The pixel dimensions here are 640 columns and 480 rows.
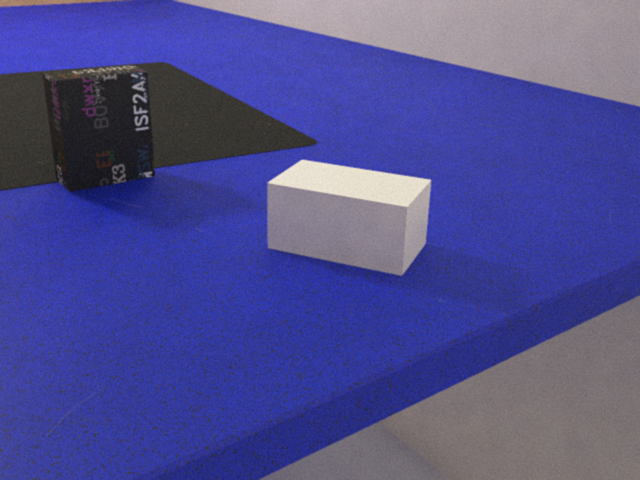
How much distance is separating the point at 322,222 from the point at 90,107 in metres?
0.21

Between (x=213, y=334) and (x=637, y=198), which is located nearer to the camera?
(x=213, y=334)

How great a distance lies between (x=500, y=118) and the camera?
2.527ft

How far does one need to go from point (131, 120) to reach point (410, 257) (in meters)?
0.24

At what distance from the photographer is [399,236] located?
1.383 feet

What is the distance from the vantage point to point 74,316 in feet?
1.24

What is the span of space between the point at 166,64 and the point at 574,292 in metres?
0.72

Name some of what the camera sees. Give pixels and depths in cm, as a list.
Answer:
- block (348, 215): 43.0 cm

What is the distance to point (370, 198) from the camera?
424 millimetres

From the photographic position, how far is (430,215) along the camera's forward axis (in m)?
0.52

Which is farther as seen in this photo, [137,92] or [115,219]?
[137,92]

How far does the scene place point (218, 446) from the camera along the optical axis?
292 millimetres

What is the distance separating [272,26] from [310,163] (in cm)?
92.9

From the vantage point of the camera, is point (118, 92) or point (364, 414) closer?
point (364, 414)

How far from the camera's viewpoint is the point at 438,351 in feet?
1.18

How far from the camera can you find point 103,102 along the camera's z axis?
53.1 centimetres

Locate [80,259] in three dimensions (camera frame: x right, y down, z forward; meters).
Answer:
(-0.144, 0.012, 0.440)

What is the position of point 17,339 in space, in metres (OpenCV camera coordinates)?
(-0.148, 0.049, 0.358)
